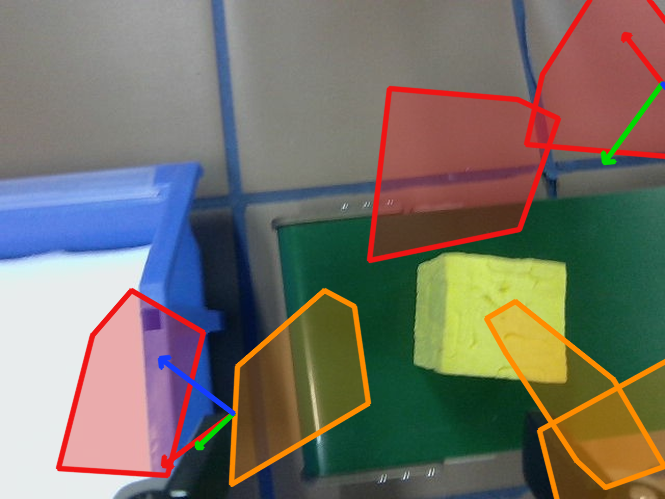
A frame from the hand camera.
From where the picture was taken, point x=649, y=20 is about 15.2 inches away.
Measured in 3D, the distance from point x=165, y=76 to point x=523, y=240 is 11.8 inches.
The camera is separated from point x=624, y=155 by 14.8 inches.
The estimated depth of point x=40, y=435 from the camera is 12.8 inches.
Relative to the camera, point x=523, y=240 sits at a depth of 11.9 inches.
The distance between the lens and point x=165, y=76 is 15.2 inches.
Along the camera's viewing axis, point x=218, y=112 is 15.0 inches out.
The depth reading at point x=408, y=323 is 11.7 inches.
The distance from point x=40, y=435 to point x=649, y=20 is 21.9 inches.
